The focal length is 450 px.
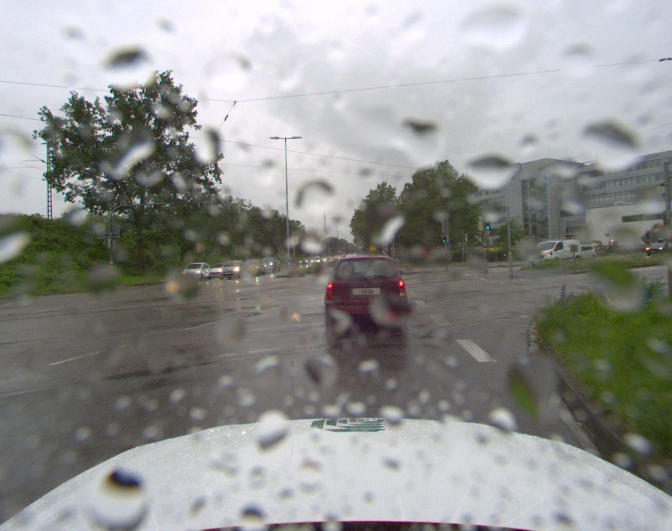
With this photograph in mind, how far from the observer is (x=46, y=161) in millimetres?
47265

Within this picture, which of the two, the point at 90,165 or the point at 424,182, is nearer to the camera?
the point at 90,165

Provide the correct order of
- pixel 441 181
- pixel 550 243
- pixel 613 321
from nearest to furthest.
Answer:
pixel 613 321 < pixel 550 243 < pixel 441 181

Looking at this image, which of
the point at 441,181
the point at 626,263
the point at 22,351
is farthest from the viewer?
the point at 441,181

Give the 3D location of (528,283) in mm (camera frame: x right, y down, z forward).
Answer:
(7751, 676, 17984)

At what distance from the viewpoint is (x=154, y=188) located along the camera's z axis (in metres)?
49.1

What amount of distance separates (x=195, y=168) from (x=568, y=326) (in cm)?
4749

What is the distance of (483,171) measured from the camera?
26.4m

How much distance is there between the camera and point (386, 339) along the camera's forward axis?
814 centimetres

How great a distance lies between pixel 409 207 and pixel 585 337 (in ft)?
231

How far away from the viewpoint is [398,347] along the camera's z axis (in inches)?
321

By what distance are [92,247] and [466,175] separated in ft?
167

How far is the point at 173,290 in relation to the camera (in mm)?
23289

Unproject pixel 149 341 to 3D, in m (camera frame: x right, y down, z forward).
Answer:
(-3.46, 1.39, 8.51)

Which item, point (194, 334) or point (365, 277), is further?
point (194, 334)

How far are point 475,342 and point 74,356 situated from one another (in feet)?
21.4

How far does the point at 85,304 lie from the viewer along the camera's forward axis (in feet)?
57.4

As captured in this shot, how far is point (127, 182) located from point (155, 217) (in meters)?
9.76

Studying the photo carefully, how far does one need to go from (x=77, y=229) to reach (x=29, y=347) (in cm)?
4719

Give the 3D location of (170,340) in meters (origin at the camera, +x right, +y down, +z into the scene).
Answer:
(-3.08, 1.37, 8.55)

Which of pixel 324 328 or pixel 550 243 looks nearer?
pixel 324 328

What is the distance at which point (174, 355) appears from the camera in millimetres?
7264

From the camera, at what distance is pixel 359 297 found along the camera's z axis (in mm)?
8310
